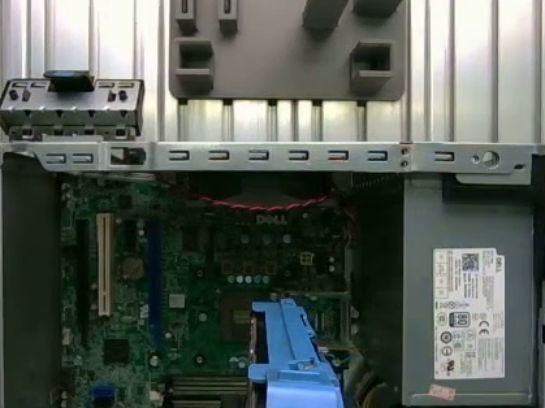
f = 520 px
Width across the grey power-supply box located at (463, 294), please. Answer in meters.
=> Looks like 0.077m.
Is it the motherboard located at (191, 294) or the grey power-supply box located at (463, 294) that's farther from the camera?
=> Farther: the motherboard
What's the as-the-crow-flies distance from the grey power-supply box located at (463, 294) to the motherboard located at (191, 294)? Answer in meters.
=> It's about 0.227m.
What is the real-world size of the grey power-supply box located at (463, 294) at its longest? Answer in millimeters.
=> I'd put the grey power-supply box located at (463, 294) at 120mm.
